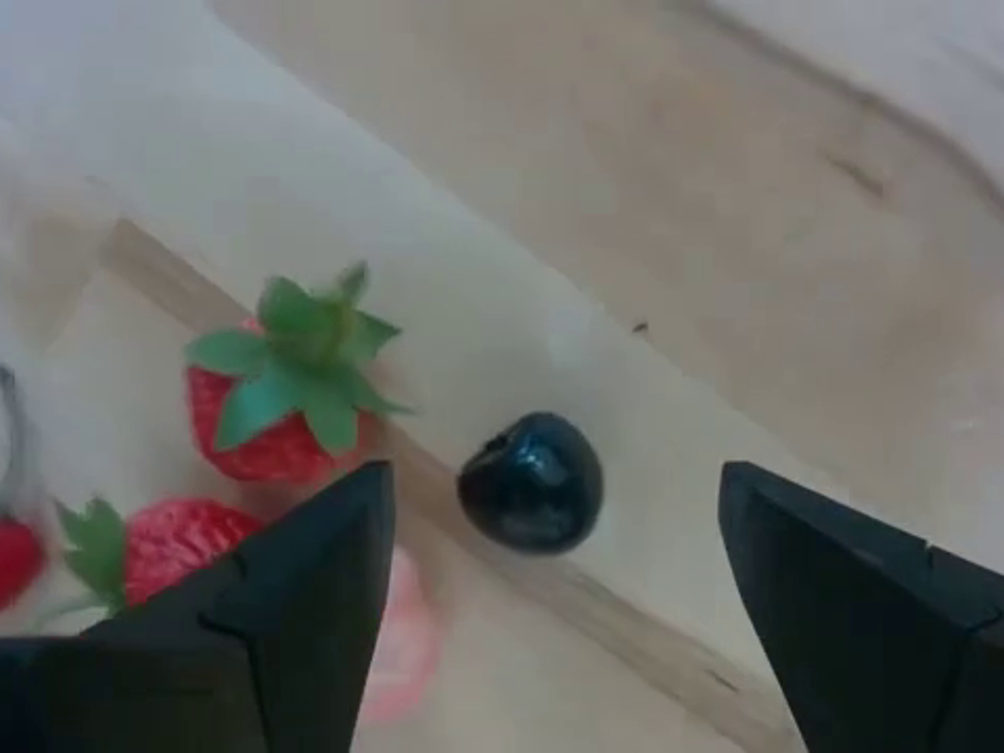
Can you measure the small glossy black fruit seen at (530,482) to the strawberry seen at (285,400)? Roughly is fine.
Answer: 43mm
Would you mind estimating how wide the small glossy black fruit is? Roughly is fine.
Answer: 24mm
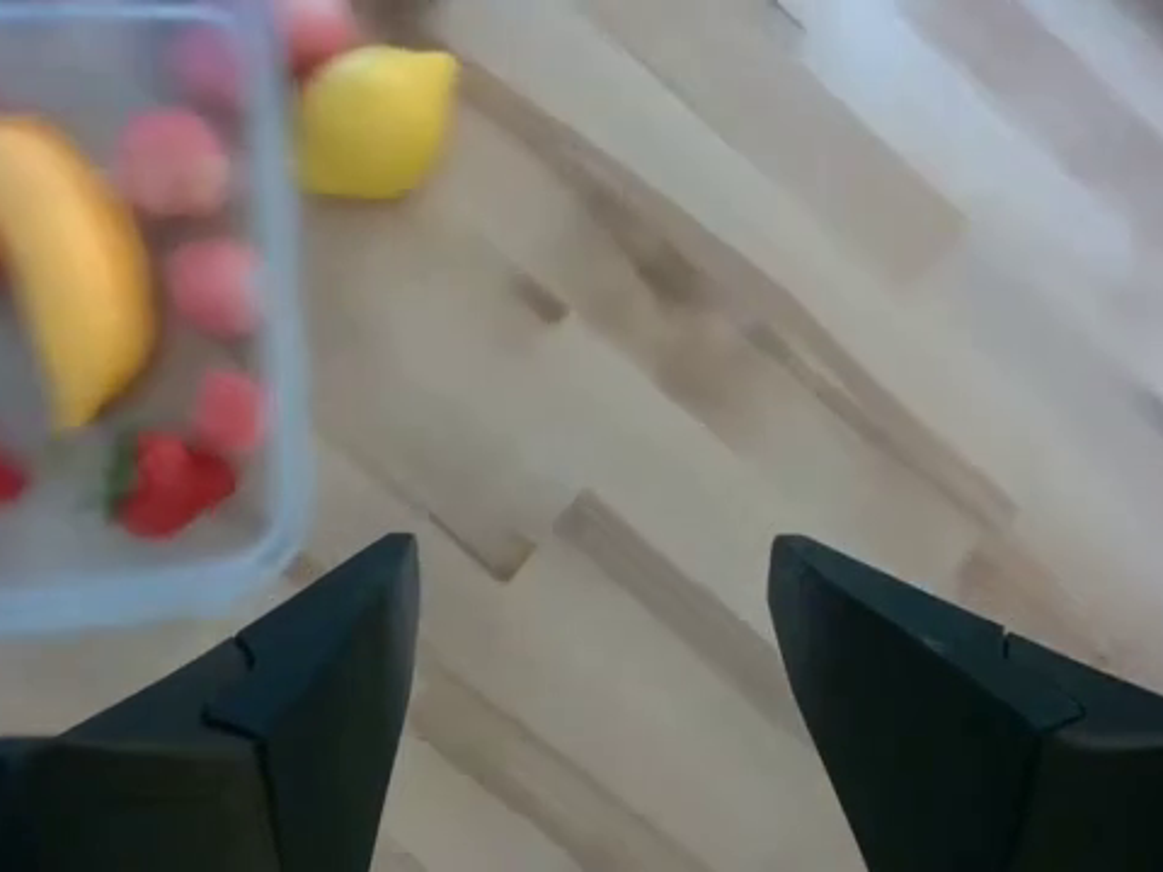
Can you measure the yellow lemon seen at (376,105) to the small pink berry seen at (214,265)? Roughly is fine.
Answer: 75mm
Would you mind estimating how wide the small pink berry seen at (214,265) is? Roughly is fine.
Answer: 27mm
